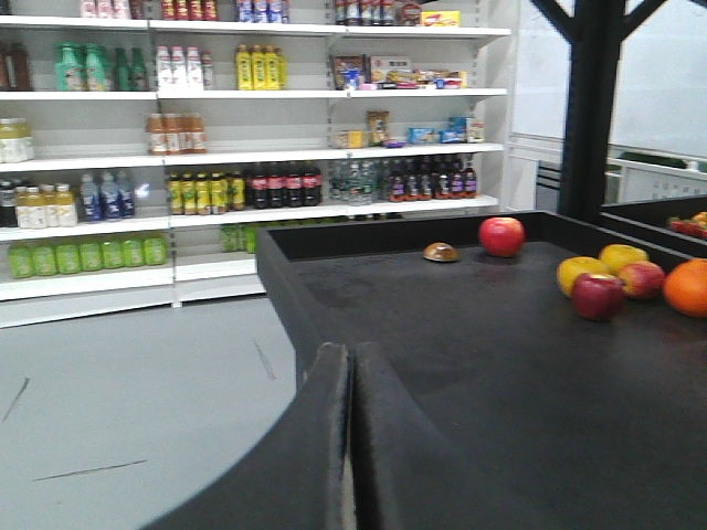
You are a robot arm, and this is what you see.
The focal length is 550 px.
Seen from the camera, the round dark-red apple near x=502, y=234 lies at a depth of 118.0 centimeters.
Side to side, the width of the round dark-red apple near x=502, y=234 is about 9.8 centimeters.
